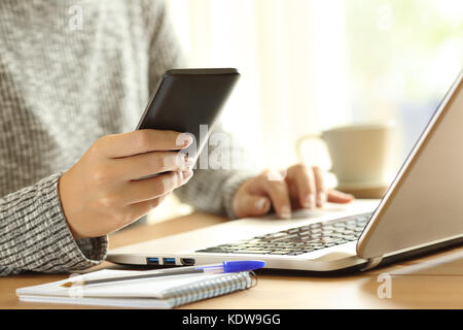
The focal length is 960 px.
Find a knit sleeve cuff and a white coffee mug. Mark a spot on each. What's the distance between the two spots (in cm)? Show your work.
Knit sleeve cuff: pixel (68, 242), depth ≈ 78.8 cm
White coffee mug: pixel (356, 153), depth ≈ 118.1 cm
Gap in the image plane ≈ 29.7 cm
Depth gap = 118.1 − 78.8 = 39.3 cm
Total distance = √(gap in the image plane² + depth gap²) = √(29.7² + 39.3²) = 49.3 cm
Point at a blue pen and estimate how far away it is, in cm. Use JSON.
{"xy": [175, 272], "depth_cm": 70.8}
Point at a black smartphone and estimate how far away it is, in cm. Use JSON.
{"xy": [189, 103], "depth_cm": 74.1}
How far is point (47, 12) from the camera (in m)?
1.18
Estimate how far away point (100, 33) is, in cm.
128.6
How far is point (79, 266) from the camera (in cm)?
80.2
